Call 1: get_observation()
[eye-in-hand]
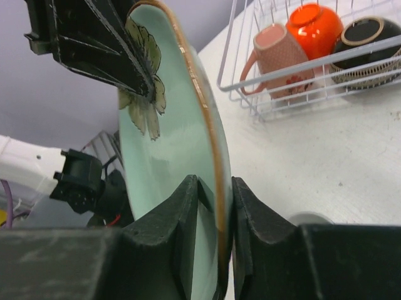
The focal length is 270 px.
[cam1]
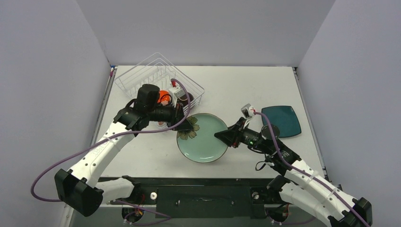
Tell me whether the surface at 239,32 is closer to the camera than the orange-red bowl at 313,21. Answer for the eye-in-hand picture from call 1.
no

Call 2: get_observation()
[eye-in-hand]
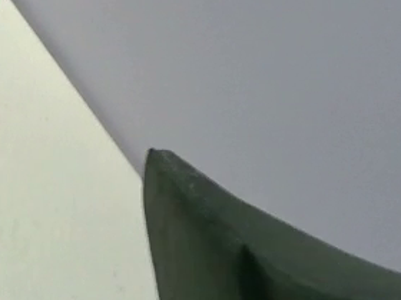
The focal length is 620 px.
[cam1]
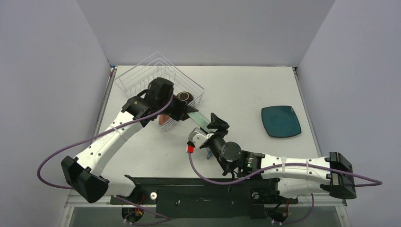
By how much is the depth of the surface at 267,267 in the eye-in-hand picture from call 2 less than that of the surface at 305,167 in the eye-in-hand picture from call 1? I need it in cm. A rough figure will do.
31 centimetres

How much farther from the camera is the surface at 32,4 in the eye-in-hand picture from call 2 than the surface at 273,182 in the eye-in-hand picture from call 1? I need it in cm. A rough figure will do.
31 centimetres

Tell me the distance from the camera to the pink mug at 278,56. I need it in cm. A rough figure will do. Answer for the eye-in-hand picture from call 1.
38 centimetres

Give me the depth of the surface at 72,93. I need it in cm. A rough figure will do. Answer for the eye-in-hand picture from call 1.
70 centimetres

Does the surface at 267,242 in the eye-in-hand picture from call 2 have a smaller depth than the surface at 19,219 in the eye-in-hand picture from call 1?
yes

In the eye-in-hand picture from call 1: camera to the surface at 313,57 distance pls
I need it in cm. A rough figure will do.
44 centimetres

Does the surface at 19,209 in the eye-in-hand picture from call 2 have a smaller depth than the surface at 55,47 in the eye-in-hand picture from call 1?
no

